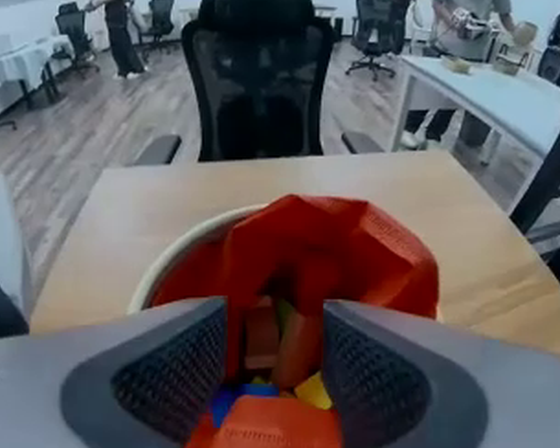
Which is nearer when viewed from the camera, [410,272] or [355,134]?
[410,272]

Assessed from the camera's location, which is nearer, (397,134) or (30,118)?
(397,134)

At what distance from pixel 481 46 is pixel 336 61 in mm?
2752

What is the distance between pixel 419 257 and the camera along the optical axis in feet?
0.479

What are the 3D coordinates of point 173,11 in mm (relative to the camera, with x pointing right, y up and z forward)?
(-1889, 3636, 3754)

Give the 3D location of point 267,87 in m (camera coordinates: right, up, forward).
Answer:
(-0.043, 0.462, 0.862)

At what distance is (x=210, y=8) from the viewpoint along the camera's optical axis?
0.680 m

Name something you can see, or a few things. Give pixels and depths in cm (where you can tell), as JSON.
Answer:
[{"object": "container", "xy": [153, 283], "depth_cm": 16.2}, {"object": "black chair", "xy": [265, 78], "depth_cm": 84.3}, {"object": "orange block", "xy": [263, 441]}, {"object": "blue block", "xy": [221, 404]}, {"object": "yellow block", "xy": [314, 393]}]

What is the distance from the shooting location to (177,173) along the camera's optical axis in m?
0.535

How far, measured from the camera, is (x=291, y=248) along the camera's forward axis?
0.205 metres

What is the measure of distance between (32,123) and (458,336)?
3.829 metres

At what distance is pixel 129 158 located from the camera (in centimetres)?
192.8

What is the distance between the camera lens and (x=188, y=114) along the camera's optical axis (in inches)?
95.14

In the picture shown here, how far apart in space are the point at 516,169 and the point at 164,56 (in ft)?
16.704

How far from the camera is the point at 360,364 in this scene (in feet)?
0.282

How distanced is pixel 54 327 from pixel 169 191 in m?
0.295

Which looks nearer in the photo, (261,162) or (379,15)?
(261,162)

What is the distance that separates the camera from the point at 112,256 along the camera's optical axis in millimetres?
395
